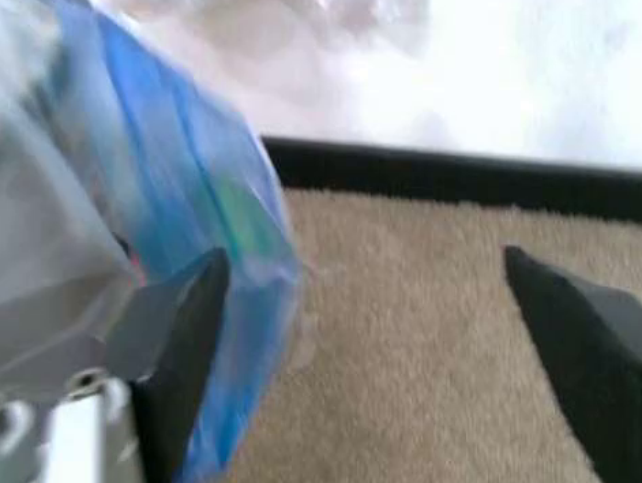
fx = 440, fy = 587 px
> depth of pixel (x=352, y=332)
~0.404 m.
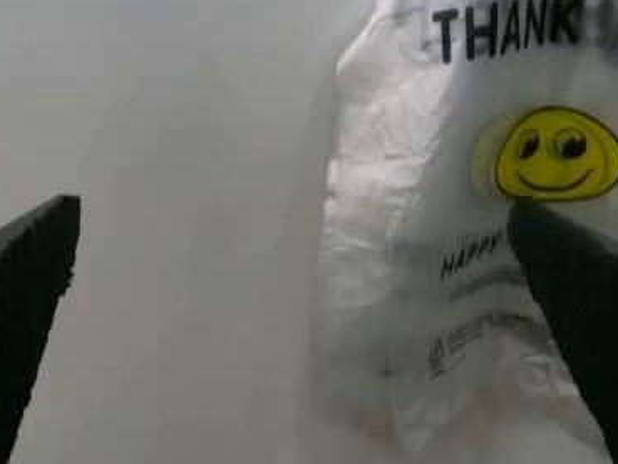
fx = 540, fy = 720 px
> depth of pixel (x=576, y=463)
~0.600 m.
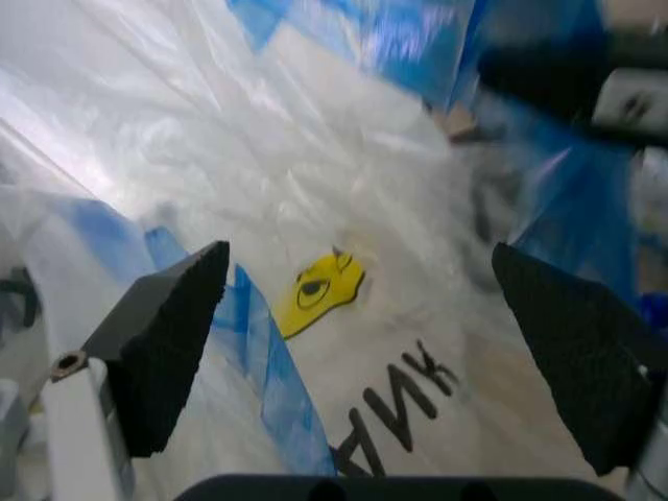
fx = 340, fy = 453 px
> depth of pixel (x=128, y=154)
~0.225 m.
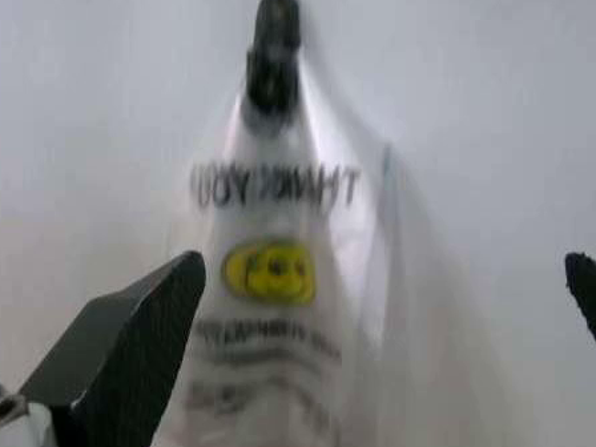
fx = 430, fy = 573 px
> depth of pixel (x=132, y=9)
~0.600 m.
